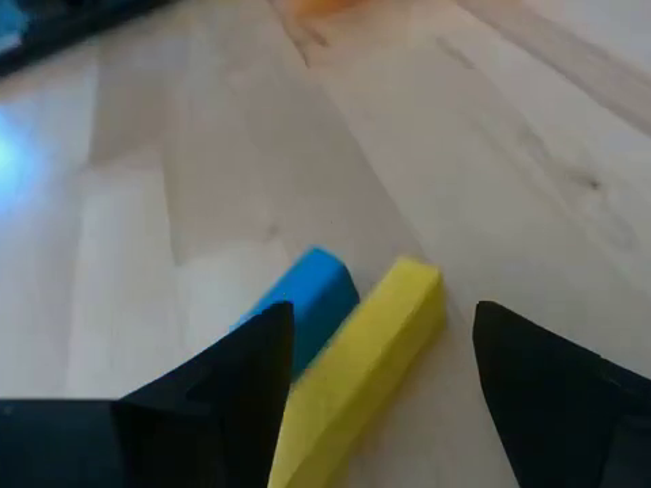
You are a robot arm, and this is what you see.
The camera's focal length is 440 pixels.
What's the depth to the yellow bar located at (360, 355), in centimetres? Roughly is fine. 12
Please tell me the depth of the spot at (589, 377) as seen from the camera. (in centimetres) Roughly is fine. 7
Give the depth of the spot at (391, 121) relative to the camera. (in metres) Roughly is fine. 0.20
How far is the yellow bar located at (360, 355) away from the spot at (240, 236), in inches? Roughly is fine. 3
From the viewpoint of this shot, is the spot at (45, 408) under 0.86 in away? No
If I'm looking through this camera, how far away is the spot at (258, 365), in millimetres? 75
